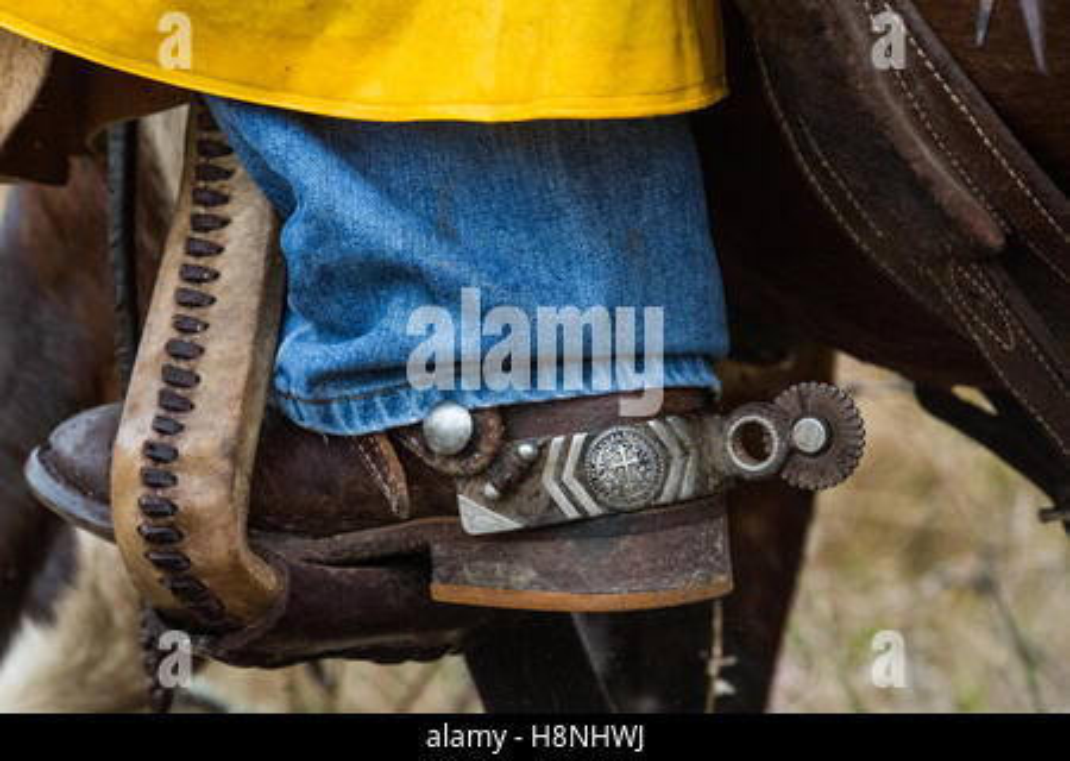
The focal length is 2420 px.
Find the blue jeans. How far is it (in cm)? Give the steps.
Pixel: (481, 260)
Endpoints: (286, 255), (714, 269)
Span in the image = sqrt((714 - 286)^2 + (269 - 255)^2) = 428 px
True span ≈ 17.8 cm
Depth = focal length * true span / span in the image = 2420 * 17.8 / 428 = 100.6 cm
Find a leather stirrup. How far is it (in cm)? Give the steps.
Pixel: (203, 398)
Endpoints: (184, 621), (208, 112)
Span in the image = sqrt((208 - 184)^2 + (621 - 112)^2) = 510 px
True span ≈ 22.1 cm
Depth = focal length * true span / span in the image = 2420 * 22.1 / 510 = 104.9 cm
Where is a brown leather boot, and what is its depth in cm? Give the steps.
Pixel: (391, 495)
Endpoints: (55, 431), (833, 481)
Span in the image = sqrt((833 - 55)^2 + (481 - 431)^2) = 780 px
True span ≈ 33.6 cm
Depth = focal length * true span / span in the image = 2420 * 33.6 / 780 = 104.2 cm
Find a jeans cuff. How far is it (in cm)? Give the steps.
Pixel: (419, 400)
Endpoints: (286, 414), (714, 376)
Span in the image = sqrt((714 - 286)^2 + (414 - 376)^2) = 430 px
True span ≈ 18.4 cm
Depth = focal length * true span / span in the image = 2420 * 18.4 / 430 = 103.6 cm
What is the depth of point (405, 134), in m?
1.008
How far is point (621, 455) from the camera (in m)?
1.012
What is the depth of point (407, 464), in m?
1.042
